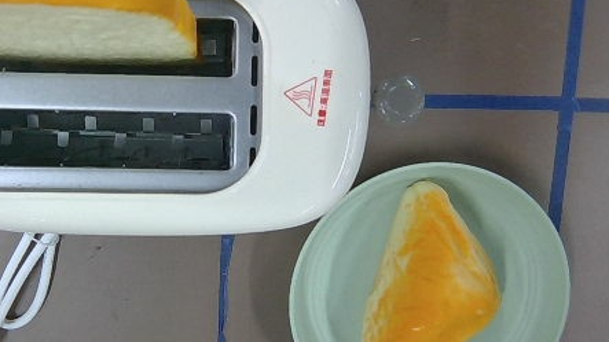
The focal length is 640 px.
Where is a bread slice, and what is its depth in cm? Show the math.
Position in the image: (435, 295)
Endpoints: (366, 309), (475, 240)
Apparent size = sqrt((475 - 366)**2 + (309 - 240)**2) = 129 px
Physical size ~ 8.8 cm
Distance from the camera = focal length * physical size / apparent size = 640 * 8.8 / 129 = 43.7 cm
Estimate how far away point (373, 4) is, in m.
0.437
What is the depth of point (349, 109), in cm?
28.2
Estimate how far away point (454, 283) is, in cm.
42.0
